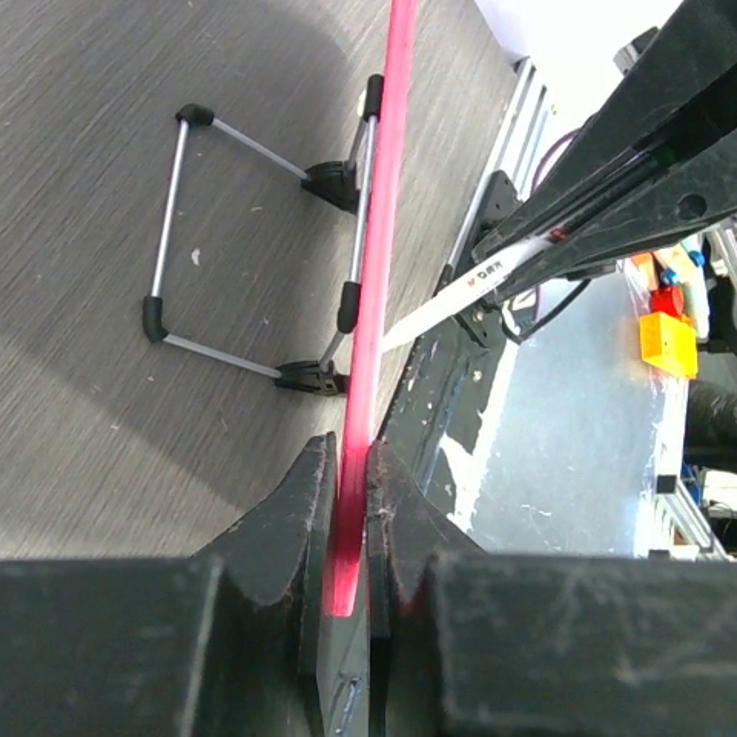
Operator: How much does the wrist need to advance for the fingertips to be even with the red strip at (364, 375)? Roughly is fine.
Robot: 1 cm
